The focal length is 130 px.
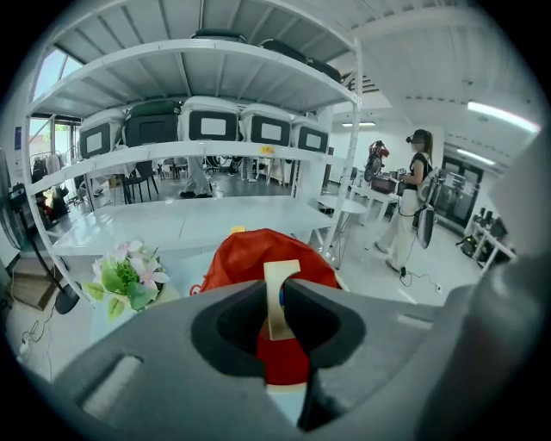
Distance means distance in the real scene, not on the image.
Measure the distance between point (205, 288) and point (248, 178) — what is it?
4145mm

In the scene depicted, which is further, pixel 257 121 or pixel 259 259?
pixel 257 121

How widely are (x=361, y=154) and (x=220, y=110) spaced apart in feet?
14.664

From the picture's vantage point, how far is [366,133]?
3.148m

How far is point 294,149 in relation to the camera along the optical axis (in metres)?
0.548

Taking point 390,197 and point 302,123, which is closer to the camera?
point 302,123

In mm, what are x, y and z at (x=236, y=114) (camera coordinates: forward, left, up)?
(543, 195, 521)

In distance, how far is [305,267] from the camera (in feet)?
0.608

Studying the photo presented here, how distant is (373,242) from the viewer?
1.564 m

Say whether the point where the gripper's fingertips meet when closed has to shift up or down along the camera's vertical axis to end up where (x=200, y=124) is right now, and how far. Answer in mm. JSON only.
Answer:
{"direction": "up", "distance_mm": 479}

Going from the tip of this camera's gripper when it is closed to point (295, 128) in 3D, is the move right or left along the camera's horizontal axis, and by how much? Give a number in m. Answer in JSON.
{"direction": "right", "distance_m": 0.118}

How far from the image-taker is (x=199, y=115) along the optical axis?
453 mm

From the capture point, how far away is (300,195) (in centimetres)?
132.7

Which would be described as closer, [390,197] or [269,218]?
[269,218]

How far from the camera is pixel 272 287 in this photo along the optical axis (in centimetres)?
10.8

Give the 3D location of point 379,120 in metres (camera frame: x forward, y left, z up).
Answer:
(2.649, -3.086, 2.847)

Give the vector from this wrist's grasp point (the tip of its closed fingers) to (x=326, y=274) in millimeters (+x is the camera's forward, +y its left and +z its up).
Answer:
(56, -65, -29)

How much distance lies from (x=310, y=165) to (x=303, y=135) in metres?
0.490

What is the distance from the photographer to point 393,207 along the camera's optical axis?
2641 millimetres

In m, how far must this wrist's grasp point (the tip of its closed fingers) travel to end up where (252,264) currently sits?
0.093

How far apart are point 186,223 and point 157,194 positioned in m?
2.539

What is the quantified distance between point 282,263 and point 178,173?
485.7 centimetres

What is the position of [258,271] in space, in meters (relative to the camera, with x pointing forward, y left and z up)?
(0.196, 0.025, -0.088)

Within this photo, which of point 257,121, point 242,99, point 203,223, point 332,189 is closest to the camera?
point 257,121

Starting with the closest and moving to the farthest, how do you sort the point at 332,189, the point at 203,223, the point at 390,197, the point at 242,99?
the point at 203,223 → the point at 242,99 → the point at 390,197 → the point at 332,189

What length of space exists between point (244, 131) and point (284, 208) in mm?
606

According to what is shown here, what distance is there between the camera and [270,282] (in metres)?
0.109
